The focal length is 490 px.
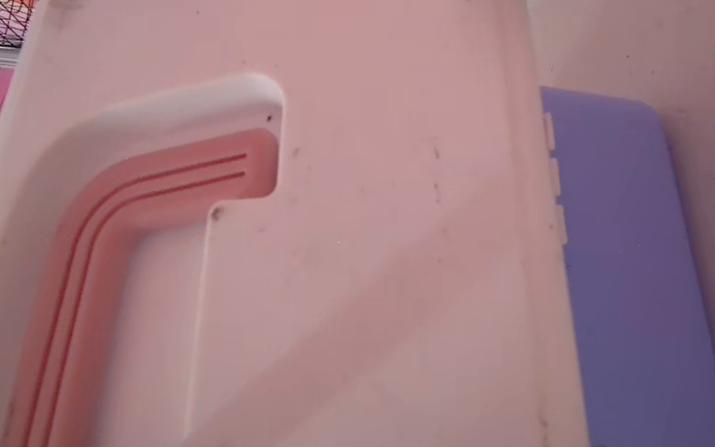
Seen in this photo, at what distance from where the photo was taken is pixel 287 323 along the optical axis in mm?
92

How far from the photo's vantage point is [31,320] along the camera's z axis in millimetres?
111

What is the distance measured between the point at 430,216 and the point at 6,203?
0.307ft

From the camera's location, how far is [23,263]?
0.368ft

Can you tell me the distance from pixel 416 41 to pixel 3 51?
94.3 cm

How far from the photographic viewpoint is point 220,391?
90mm

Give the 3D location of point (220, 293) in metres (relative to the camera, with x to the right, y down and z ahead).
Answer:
(-0.026, 0.012, 0.096)

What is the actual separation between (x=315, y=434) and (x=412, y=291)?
0.028m

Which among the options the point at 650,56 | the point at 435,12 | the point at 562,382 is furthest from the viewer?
the point at 650,56

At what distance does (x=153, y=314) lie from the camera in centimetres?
11.3

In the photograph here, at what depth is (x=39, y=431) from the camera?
0.105 meters

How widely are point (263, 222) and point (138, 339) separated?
0.133 ft

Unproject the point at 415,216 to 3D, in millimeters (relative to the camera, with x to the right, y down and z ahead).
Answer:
(11, -1, 92)

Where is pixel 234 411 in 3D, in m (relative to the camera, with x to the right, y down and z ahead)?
(-0.021, 0.030, 0.089)

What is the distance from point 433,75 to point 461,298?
0.043 meters

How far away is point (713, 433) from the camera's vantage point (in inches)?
6.35

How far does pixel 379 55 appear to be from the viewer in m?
0.104

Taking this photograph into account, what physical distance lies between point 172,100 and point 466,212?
0.071m

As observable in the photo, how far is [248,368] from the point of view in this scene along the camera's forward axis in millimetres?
91

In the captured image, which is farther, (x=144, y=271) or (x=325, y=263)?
(x=144, y=271)

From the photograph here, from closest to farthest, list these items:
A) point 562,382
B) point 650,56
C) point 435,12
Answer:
point 562,382, point 435,12, point 650,56

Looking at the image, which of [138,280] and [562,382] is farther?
[138,280]

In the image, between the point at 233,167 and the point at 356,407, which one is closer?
the point at 356,407
